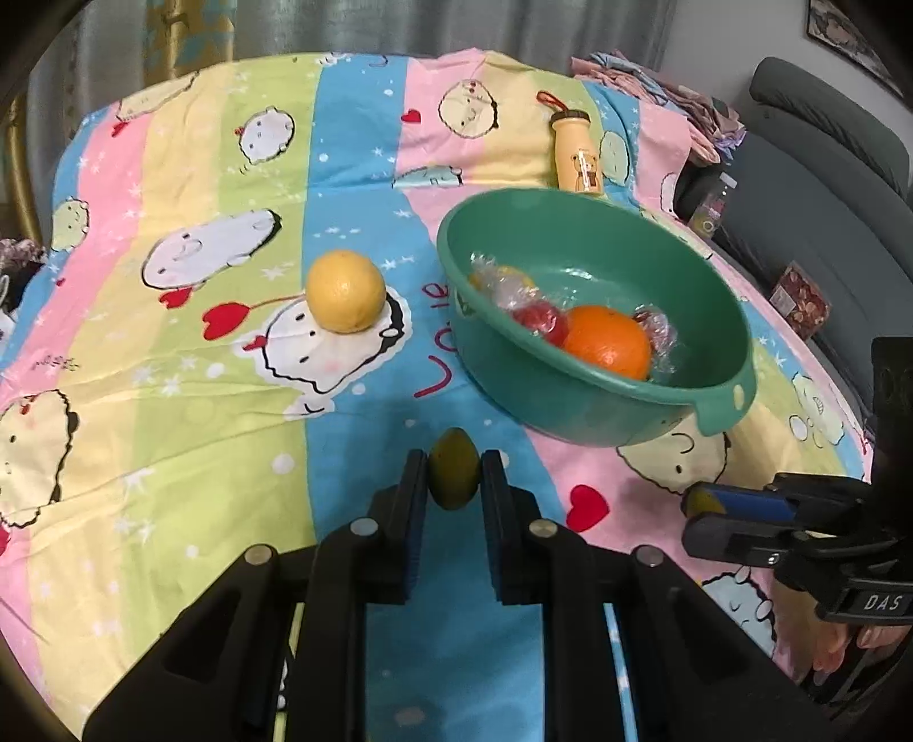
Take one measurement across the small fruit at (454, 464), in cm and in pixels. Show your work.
Actual size: about 2.9 cm
Endpoints: (454, 427), (454, 510)
Size in pixels = 510 - 427 = 83 px
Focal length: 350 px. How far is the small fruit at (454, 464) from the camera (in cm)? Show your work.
Distance from the camera = focal length * actual size / size in pixels = 350 * 2.9 / 83 = 12.2 cm
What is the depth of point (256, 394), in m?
0.182
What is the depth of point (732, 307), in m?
0.181
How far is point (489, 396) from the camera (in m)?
0.195
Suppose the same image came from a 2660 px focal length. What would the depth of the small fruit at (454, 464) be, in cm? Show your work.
Distance from the camera = focal length * actual size / size in pixels = 2660 * 2.9 / 83 = 92.9 cm
